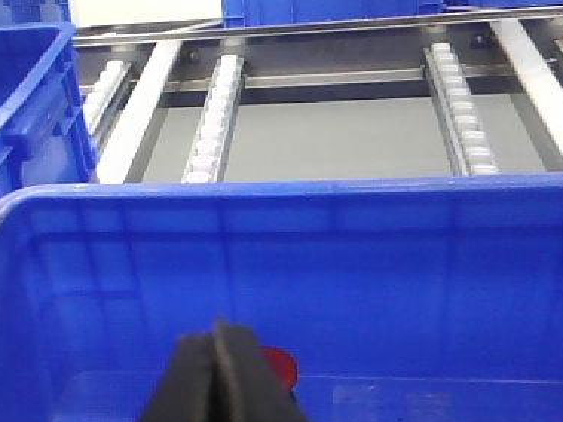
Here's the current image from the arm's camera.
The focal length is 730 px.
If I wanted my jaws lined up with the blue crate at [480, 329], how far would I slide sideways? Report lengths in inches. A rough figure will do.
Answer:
7 inches to the right, approximately.
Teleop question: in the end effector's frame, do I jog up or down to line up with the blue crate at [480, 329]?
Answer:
Move the gripper down.
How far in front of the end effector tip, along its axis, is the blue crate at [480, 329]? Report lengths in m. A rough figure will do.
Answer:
The blue crate at [480, 329]: 0.31 metres.
